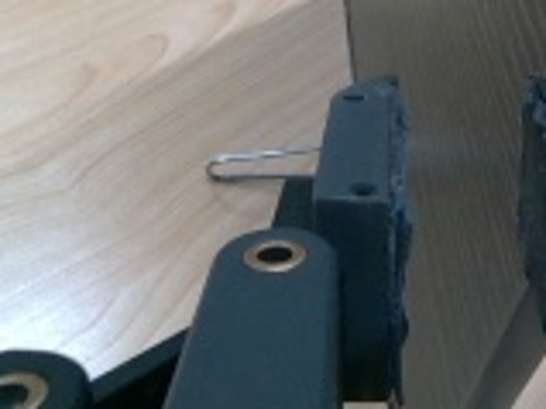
the spot at (273, 104) depth:
37 cm.
greater camera distance (the spot at (276, 8), the spot at (276, 280)):
The spot at (276, 8).
camera range to the spot at (190, 80):
36 cm.
